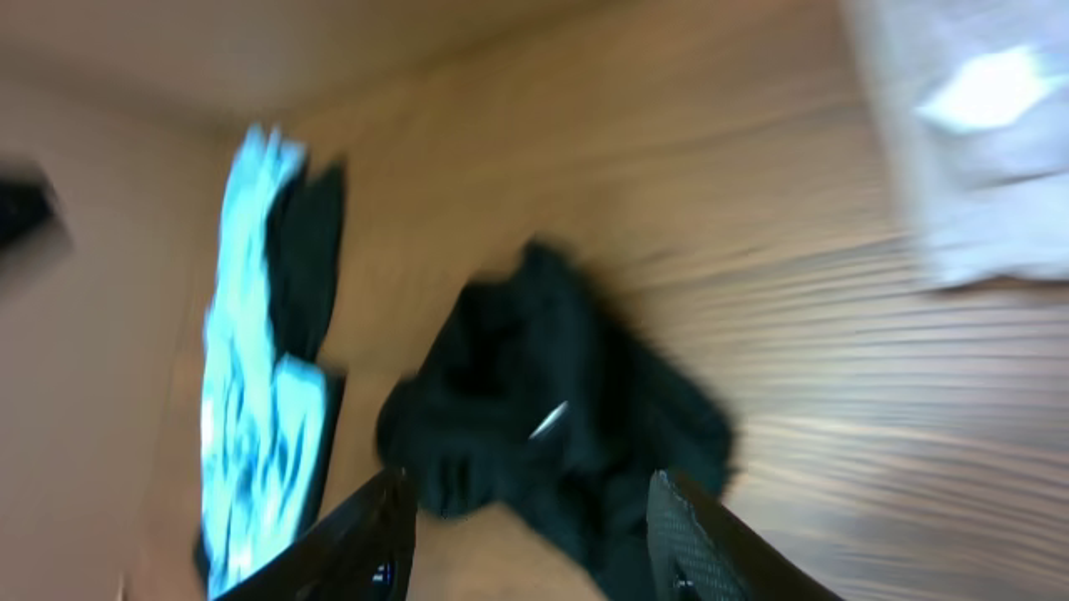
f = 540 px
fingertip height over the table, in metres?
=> 0.313 m
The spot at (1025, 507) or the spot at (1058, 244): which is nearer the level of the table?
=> the spot at (1025, 507)
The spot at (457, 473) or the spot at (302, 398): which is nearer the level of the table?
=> the spot at (302, 398)
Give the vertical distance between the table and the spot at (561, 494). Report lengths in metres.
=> 0.045 m
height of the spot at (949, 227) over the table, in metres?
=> 0.029 m
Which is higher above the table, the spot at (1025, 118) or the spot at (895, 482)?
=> the spot at (1025, 118)
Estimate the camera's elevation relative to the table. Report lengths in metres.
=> 0.396 m
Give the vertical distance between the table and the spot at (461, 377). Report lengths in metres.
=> 0.052 m
